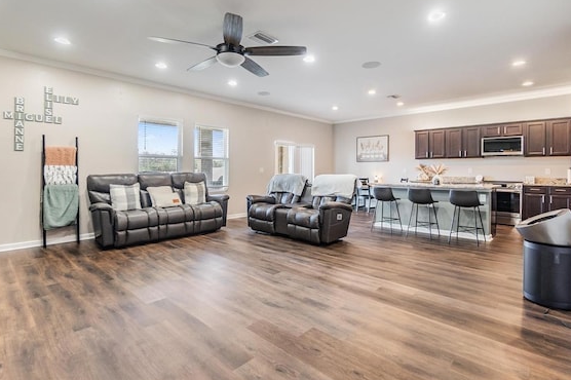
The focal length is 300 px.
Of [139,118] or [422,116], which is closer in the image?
[139,118]

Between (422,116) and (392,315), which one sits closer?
(392,315)

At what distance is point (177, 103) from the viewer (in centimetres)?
628

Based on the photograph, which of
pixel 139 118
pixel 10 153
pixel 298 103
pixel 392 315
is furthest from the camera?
pixel 298 103

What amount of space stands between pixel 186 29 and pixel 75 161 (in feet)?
9.67

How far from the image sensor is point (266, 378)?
1.71 metres

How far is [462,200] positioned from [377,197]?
1403mm

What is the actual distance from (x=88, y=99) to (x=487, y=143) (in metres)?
8.31

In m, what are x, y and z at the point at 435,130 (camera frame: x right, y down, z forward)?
(3.94, -1.55, 7.81)

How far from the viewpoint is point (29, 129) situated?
4.56m

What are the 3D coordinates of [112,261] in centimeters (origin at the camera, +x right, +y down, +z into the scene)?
(-222, 91, 389)

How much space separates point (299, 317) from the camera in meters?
2.40

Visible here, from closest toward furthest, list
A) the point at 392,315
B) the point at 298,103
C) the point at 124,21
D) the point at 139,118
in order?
the point at 392,315, the point at 124,21, the point at 139,118, the point at 298,103

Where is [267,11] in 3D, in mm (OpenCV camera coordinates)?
(-195, -1947, 3219)

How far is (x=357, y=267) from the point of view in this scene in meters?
3.63

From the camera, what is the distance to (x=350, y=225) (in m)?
6.37

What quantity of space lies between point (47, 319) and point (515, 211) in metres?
7.75

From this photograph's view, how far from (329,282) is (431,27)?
3215 mm

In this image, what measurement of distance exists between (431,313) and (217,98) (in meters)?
6.11

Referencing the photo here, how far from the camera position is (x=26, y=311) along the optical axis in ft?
8.27

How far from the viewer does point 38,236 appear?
4.70 m

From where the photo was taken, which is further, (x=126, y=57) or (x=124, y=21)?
(x=126, y=57)

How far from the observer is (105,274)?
338 centimetres
